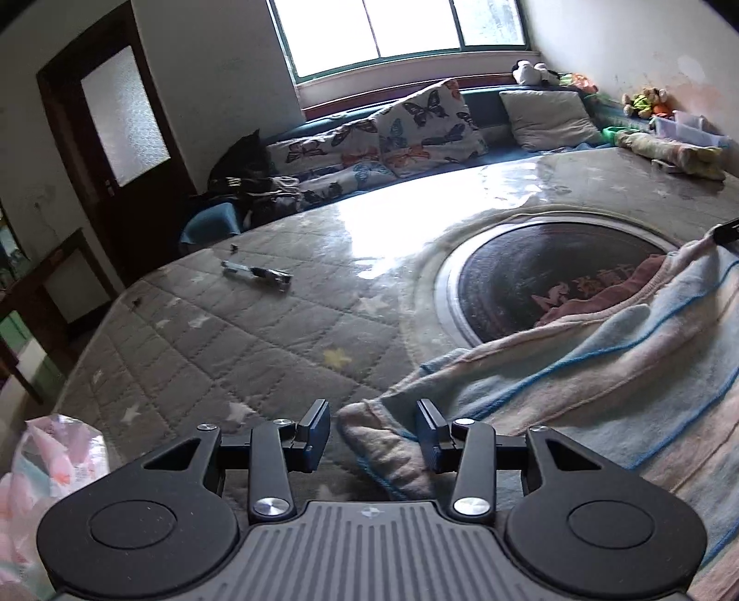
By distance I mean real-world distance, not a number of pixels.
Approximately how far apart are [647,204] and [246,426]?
47.5 cm

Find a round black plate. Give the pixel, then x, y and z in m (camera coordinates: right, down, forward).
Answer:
(554,277), at (0.144, -0.036, 0.244)

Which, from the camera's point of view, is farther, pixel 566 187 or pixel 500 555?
pixel 566 187

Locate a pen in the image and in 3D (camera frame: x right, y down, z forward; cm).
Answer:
(257,273), at (-12.7, -5.3, 35.4)

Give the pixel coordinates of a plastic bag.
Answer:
[56,462]

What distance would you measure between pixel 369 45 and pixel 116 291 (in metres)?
2.744

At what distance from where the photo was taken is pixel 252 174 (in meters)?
1.550

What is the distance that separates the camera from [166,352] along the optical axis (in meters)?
0.289

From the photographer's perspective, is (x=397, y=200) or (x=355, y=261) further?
(x=397, y=200)

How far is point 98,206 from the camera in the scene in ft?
5.858

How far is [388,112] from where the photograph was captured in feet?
5.180

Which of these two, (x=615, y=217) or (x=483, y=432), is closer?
(x=483, y=432)

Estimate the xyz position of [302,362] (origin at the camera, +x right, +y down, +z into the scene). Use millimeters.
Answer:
(-49, 28, 234)

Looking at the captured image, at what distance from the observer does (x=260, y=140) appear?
1.590 m

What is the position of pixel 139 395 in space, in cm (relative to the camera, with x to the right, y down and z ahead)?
(-20.8, 6.4, 24.7)

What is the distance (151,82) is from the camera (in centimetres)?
133.3

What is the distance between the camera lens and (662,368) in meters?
0.128

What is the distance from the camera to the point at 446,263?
0.951 feet

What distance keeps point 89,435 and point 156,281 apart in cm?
31.7

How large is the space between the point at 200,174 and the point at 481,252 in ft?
6.772
